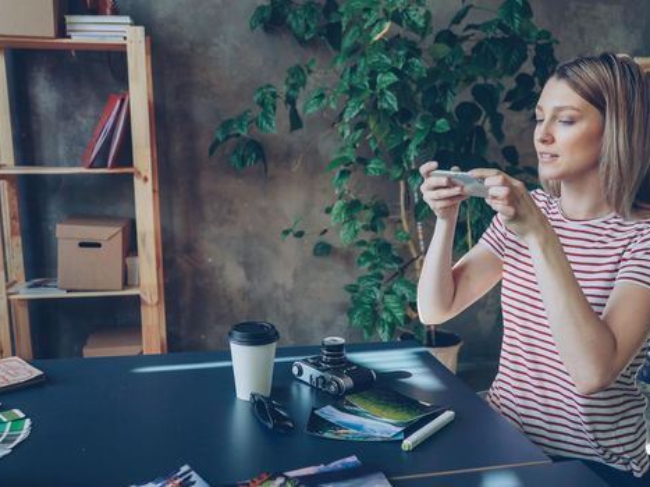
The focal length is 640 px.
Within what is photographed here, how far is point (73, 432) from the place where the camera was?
1.21 m

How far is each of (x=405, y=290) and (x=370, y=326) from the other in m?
0.24

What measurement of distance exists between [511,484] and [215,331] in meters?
2.79

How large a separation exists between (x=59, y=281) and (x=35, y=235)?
520 millimetres

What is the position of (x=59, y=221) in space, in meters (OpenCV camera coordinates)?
(-1.38, -0.11, 3.37)

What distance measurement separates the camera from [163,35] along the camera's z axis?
336 centimetres

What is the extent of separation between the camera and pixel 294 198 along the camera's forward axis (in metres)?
3.62

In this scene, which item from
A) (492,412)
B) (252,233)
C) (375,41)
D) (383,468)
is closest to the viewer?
(383,468)

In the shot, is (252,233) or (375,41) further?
(252,233)

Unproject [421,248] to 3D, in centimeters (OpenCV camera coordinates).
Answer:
(52, 3, 343)

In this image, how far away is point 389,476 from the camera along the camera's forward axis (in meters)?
1.04

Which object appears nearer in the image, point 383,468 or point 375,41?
point 383,468

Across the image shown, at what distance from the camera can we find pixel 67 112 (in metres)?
3.33

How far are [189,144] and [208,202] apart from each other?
0.33 metres

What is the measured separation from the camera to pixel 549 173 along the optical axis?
1.48 meters

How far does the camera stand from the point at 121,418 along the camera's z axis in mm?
1271

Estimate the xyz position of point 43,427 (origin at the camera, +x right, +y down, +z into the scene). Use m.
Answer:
(-0.53, 0.35, 1.23)

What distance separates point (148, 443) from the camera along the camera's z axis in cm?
116

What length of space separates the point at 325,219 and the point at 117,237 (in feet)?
3.87

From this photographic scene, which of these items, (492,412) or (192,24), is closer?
(492,412)

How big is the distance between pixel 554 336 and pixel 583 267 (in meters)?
0.27

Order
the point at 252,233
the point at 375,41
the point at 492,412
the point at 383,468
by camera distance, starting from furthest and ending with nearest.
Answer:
the point at 252,233
the point at 375,41
the point at 492,412
the point at 383,468

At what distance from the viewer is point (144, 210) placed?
3.00m
